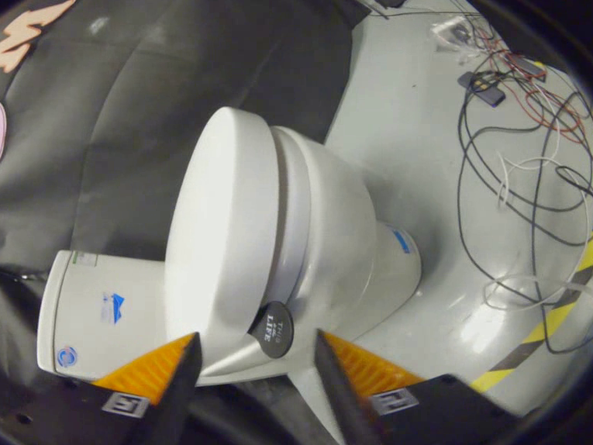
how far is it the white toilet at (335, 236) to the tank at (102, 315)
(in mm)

Roughly 486 millimeters

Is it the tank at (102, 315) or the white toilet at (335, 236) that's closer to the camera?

The white toilet

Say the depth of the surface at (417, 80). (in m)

Roughly 0.514 meters

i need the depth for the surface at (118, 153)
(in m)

Roughly 0.508 meters

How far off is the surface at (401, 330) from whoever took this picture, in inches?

Roughly 18.7 inches

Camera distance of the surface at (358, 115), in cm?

Roughly 70.9 centimeters

